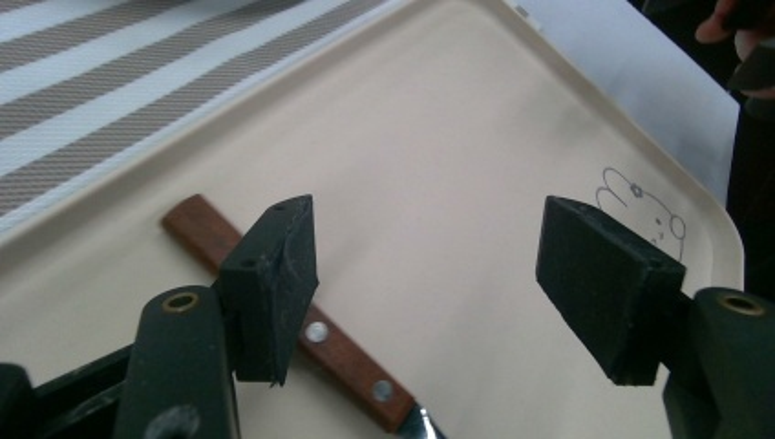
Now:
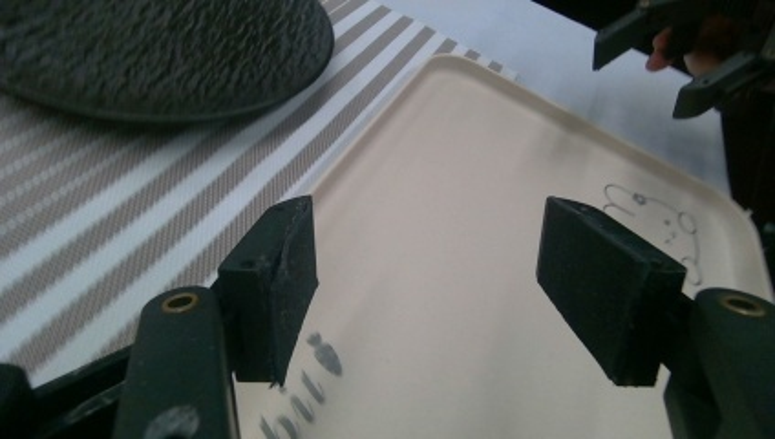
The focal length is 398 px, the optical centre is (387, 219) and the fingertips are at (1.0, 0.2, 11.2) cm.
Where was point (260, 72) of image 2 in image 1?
out of view
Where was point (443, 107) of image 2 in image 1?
[453, 38]
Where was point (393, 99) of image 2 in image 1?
[398, 9]
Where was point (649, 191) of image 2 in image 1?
[649, 185]
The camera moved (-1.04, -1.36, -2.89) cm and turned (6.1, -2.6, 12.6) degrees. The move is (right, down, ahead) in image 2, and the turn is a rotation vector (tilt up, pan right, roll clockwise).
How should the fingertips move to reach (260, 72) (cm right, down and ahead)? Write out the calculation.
In image 1: out of view, so can't triangulate
Depth by eye ≈ 24.3 cm
Right of the camera = (x - centre x) · depth / focal length = (260 - 387) · 24.3 / 398 = -7.8 cm
Down from the camera = (y - centre y) · depth / focal length = (72 - 219) · 24.3 / 398 = -9.0 cm
Offset = (right, down, depth) - fingertips = (-7.8, -9.0, 24.3) - (1.0, 0.2, 11.2) = (-8.8, -9.2, 13.1) cm
Would closing now pinch that exact spot? no
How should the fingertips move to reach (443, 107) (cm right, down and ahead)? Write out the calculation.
In image 1: (453, 38)
Lens distortion: small
Without the rotation = (453, 38) rotated by (-6.1, 2.6, -12.6) degrees = (433, 74)
Disparity in y = 74 - 107 = -33 px
Pixels from centre = 74 - 219 = -145 px
Depth = (focal length · move down - pixels from centre · move ahead) / disparity = (398 · (-1.36) - (-145) · (-2.89)) / (-33) = (-541.28 - 419.05) / (-33) = -960.33 / (-33) = 29.1 cm
Right of the camera = (x - centre x) · depth / focal length = (443 - 387) · 29.1 / 398 = 4.1 cm
Down from the camera = (y - centre y) · depth / focal length = (107 - 219) · 29.1 / 398 = -8.2 cm
Offset = (right, down, depth) - fingertips = (4.1, -8.2, 29.1) - (1.0, 0.2, 11.2) = (3.1, -8.4, 17.9) cm
Would closing now pinch that exact spot? no
